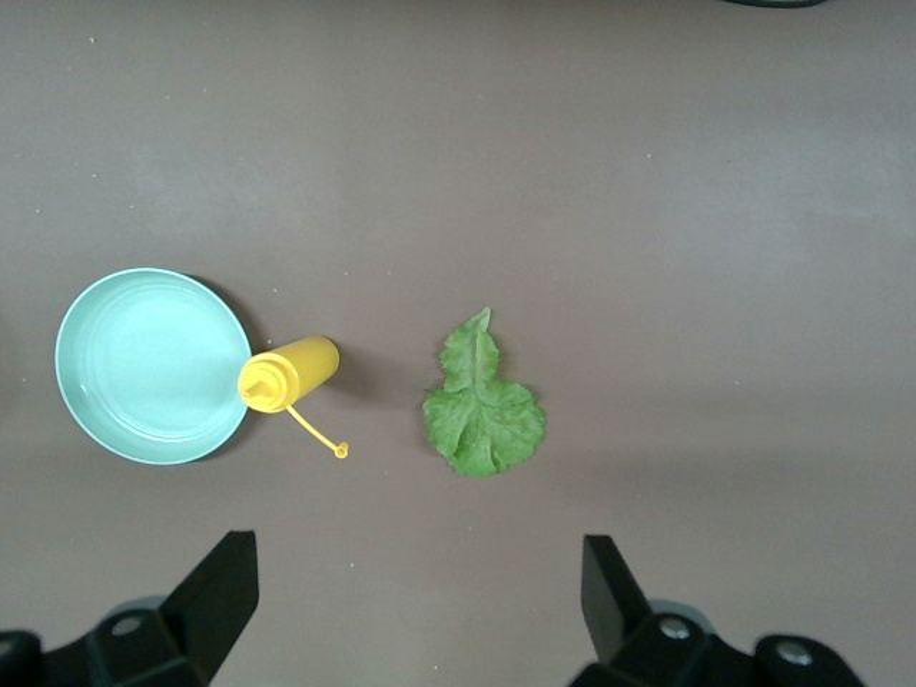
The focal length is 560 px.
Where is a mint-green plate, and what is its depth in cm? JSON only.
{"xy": [150, 354], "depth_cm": 56.3}
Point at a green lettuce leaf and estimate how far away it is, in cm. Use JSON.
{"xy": [484, 421], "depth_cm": 56.2}
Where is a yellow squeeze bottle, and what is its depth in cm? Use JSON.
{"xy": [284, 372], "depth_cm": 42.0}
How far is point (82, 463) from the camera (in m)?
0.588
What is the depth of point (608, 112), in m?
0.526
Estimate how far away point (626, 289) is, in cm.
54.9
